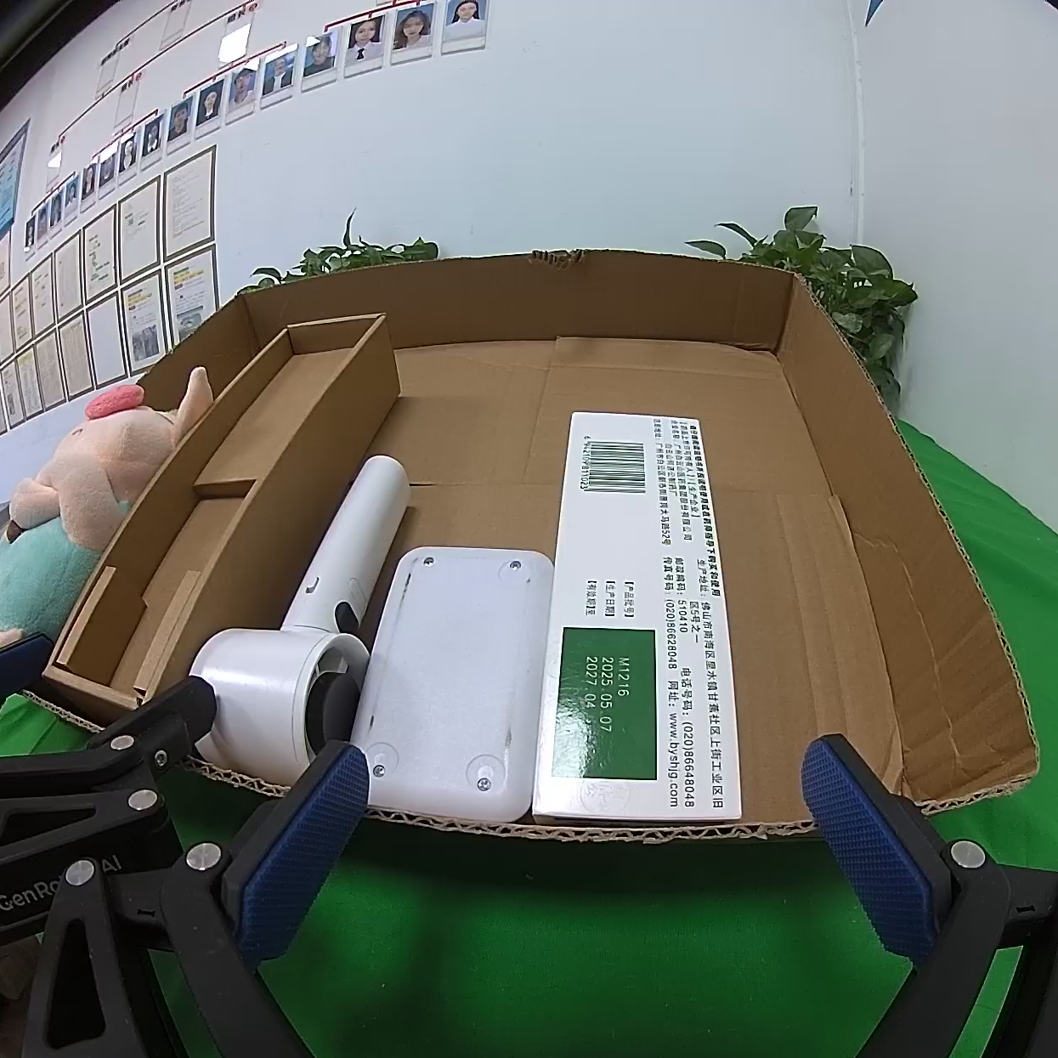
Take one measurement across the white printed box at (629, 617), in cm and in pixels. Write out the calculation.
Physical span ≈ 5.8 cm
Opposite edges: (548, 615), (726, 620)
Apparent span = √((726 − 548)² + (620 − 615)²) = 178 px
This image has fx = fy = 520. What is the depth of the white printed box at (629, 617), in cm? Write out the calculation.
Depth = focal length × physical span ÷ apparent span = 520 × 5.8 ÷ 178 = 16.9 cm
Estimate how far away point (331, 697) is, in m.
0.149
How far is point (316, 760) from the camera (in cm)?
9.1
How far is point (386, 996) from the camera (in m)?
0.110
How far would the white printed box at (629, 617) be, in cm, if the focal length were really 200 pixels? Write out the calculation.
Depth = focal length × physical span ÷ apparent span = 200 × 5.8 ÷ 178 = 6.5 cm
